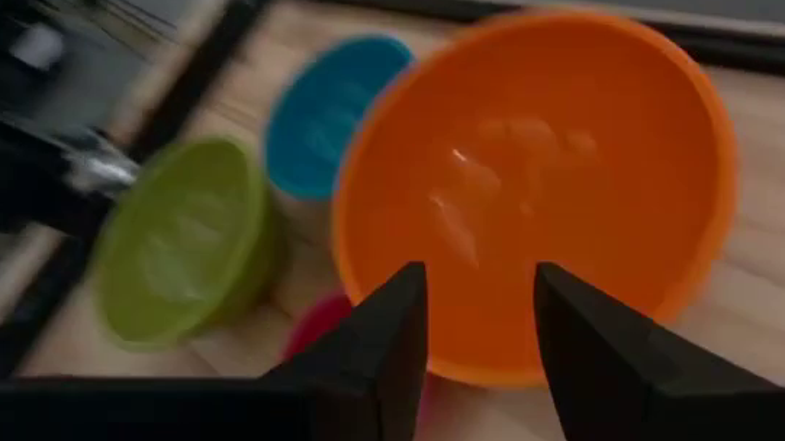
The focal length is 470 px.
| the orange bowl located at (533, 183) sideways correction | 5.7 cm to the right. |
| estimated depth of the orange bowl | 31.5 cm. |
